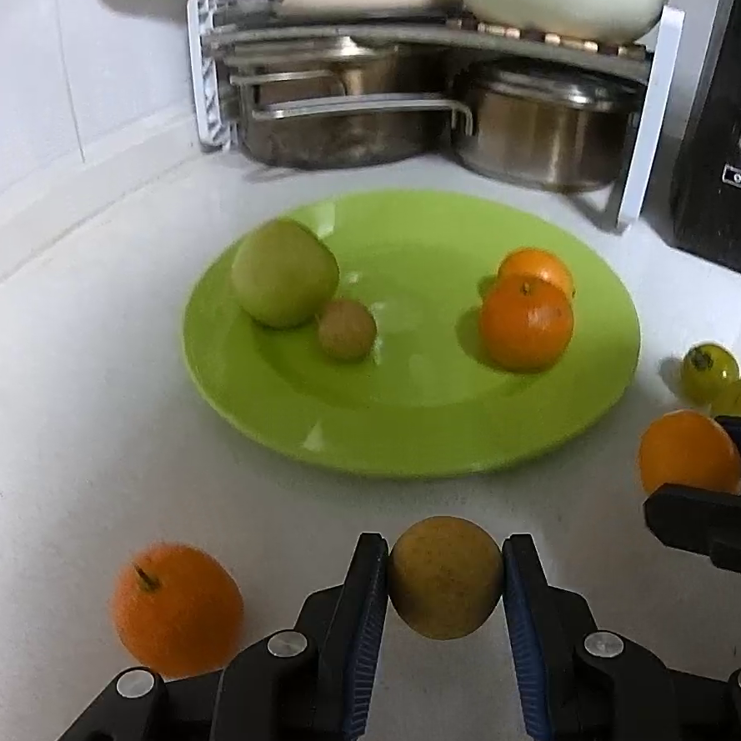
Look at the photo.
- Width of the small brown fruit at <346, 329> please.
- Something like 2.5 cm.
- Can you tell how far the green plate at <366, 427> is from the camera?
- 18.8 cm.
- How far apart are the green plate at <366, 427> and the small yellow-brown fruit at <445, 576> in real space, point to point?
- roughly 9.2 cm
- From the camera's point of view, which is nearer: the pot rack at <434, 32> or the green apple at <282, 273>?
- It's the green apple.
